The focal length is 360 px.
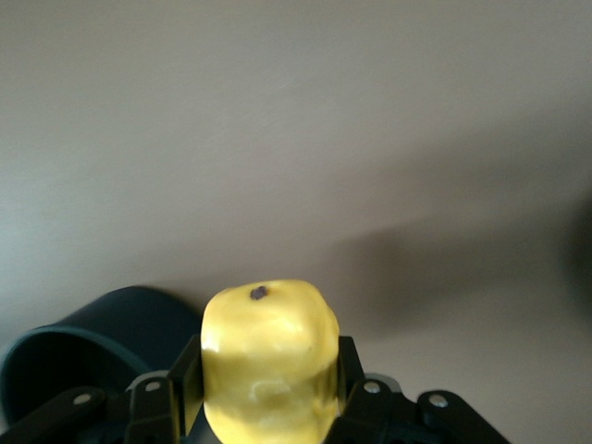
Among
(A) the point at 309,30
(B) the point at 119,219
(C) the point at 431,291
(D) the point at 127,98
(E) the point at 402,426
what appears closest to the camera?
(E) the point at 402,426

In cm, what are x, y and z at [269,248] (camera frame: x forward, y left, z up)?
(29.2, 2.3, -2.0)

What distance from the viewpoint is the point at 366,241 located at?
272mm

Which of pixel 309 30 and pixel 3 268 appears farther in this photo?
pixel 3 268

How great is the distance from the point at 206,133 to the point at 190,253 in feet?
0.342

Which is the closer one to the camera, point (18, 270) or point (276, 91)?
point (276, 91)

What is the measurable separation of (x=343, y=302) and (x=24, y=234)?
1.046 feet

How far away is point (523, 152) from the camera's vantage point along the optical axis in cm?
23.3

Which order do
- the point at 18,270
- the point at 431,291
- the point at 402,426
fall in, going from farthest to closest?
the point at 18,270 > the point at 431,291 > the point at 402,426

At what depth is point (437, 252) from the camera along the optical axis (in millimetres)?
261

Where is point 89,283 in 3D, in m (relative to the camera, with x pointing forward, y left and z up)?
(0.347, 0.204, -0.059)

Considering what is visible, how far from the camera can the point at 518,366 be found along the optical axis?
267 mm

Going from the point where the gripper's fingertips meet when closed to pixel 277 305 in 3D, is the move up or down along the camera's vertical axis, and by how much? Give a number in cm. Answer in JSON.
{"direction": "up", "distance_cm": 3.0}

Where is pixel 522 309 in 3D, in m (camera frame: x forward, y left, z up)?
(0.256, -0.162, -0.062)

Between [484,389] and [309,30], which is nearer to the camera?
[309,30]

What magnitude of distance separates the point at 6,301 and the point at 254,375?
391mm

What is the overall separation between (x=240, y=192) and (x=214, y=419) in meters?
0.181

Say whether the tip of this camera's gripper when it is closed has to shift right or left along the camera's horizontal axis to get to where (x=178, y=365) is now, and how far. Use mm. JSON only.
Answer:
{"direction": "left", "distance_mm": 33}

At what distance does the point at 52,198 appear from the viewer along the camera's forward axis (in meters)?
0.333

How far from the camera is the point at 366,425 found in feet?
0.296

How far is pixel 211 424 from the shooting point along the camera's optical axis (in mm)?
138

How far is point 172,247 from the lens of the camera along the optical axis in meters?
0.315

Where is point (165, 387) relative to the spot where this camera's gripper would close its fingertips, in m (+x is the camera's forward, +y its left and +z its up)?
(-0.049, 0.032, 0.007)

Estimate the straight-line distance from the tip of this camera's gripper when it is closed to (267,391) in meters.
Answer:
0.038

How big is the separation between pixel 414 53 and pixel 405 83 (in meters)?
0.019

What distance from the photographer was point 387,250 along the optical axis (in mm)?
270

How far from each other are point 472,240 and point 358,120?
0.384 feet
